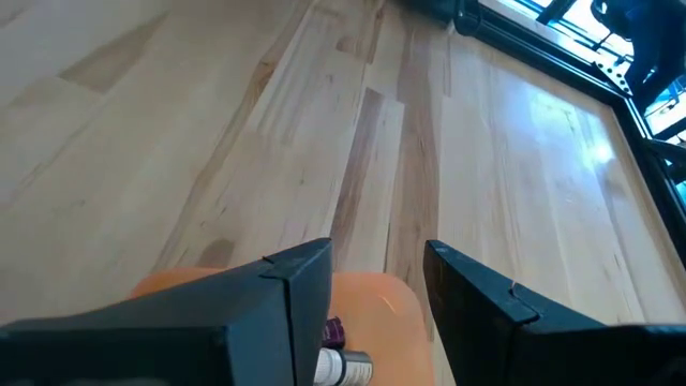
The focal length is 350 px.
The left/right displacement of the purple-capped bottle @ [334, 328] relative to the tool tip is 2 cm left.
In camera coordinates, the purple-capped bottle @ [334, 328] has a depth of 20 cm.
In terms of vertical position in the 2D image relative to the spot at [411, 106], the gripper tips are further down.
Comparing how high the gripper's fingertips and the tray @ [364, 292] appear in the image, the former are higher.
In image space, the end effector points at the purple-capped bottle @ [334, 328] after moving down.
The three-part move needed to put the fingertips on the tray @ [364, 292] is 0 cm left, 6 cm down and 6 cm forward.
